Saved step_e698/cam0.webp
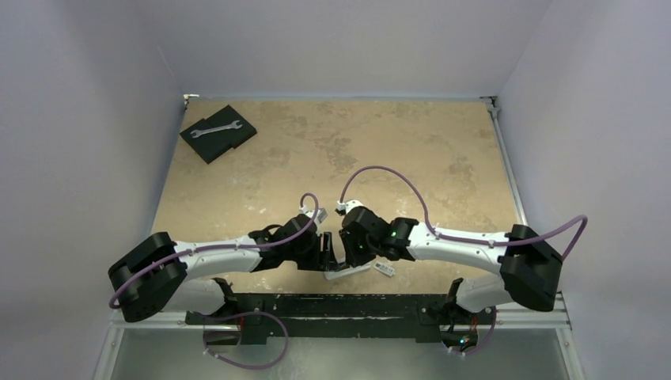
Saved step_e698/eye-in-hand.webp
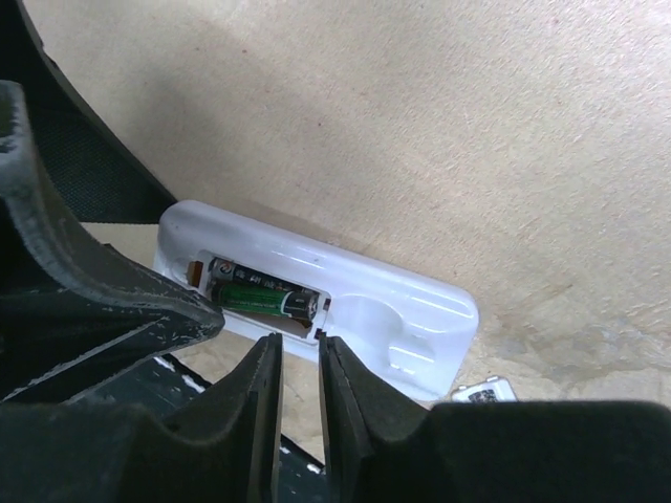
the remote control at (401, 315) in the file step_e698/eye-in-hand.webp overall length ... 0.130 m.
